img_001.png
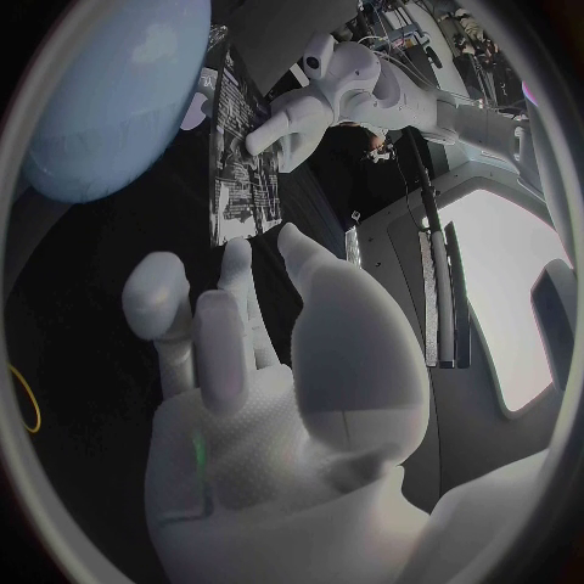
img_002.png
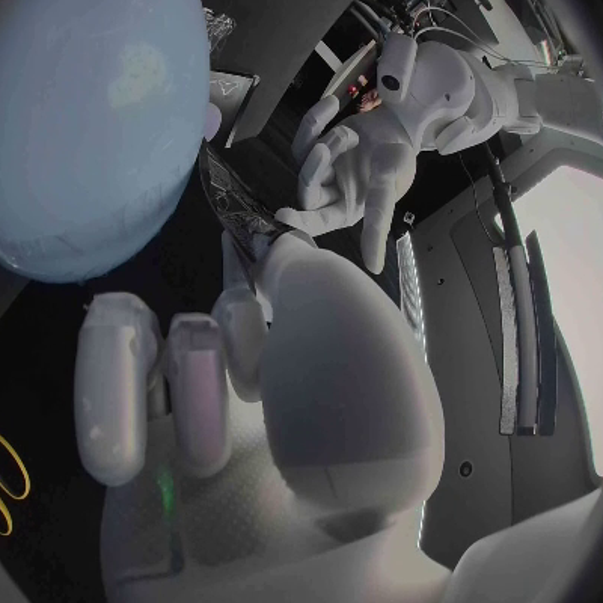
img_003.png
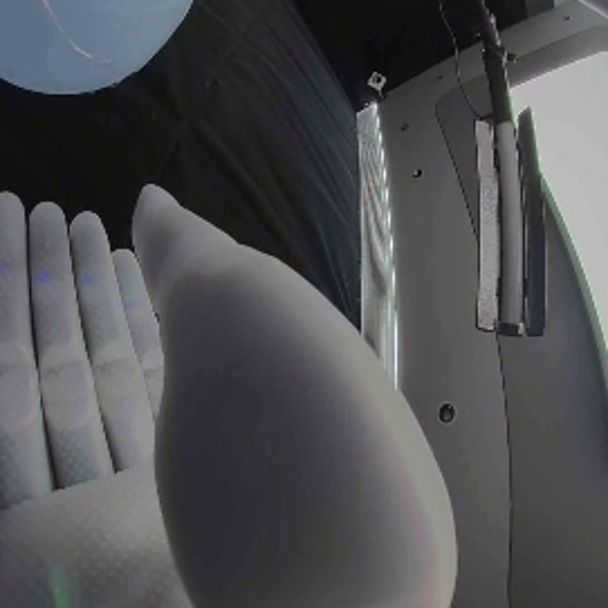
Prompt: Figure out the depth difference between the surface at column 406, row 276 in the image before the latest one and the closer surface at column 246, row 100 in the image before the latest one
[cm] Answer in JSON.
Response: {"estimate_cm": 199.5}

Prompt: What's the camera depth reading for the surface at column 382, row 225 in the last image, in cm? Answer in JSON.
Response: {"estimate_cm": 216.6}

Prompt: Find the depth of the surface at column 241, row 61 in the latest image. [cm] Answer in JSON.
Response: {"estimate_cm": 132.9}

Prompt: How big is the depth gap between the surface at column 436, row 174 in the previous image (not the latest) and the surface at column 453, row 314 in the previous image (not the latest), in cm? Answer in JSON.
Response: {"estimate_cm": 78.6}

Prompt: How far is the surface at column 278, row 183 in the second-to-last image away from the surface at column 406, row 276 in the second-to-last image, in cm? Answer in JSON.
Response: {"estimate_cm": 186.2}

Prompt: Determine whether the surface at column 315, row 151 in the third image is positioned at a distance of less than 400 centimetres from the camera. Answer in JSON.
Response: {"estimate": true}

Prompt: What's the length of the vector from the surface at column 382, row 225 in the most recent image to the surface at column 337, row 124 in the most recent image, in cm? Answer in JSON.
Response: {"estimate_cm": 82.4}

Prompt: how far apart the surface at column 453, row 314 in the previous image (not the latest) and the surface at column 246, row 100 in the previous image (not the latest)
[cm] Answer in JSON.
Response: {"estimate_cm": 194.2}

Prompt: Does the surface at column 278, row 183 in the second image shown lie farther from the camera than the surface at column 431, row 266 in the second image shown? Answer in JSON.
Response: {"estimate": false}

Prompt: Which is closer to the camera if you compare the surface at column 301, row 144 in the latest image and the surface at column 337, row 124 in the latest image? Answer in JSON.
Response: {"estimate": "surface at column 301, row 144 in the latest image"}

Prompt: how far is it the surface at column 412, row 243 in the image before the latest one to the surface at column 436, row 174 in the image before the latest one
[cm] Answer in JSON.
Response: {"estimate_cm": 90.0}

